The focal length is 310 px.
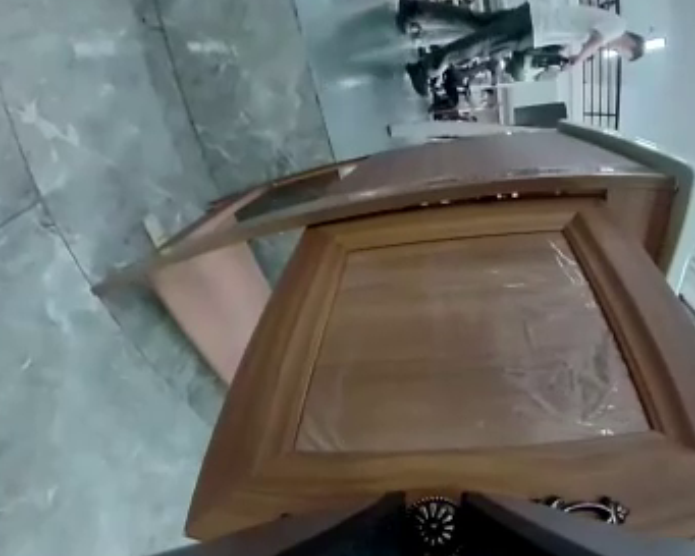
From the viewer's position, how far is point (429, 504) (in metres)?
0.081

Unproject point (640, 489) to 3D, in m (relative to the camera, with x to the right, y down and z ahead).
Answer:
(0.113, 0.080, 0.066)

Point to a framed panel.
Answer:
[469, 345]

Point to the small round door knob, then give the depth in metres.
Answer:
[431, 522], 0.079 metres

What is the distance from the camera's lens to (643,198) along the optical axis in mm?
192

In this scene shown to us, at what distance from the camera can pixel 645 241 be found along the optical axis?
8.04 inches

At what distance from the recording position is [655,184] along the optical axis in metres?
0.186

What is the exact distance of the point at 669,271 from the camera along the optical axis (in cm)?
19.6

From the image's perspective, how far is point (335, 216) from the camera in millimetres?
307

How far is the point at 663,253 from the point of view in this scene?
0.650ft

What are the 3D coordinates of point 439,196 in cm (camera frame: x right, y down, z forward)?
(7.7, -7.3, 26.5)

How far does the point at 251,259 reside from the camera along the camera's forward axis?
0.611 meters
